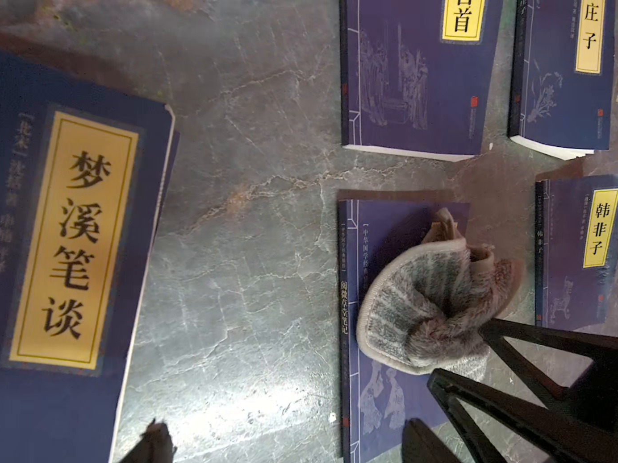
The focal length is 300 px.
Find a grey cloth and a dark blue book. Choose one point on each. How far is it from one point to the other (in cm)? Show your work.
Grey cloth: pixel (429, 302), depth ≈ 24.1 cm
Dark blue book: pixel (581, 207), depth ≈ 36.3 cm
Offset across the image ≈ 25.9 cm
Depth offset = 36.3 − 24.1 = 12.2 cm
Distance = √(offset across the image² + depth offset²) = √(25.9² + 12.2²) = 28.6 cm
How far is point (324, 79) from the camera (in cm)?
20.4
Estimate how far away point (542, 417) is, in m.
0.146
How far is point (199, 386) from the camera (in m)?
0.176
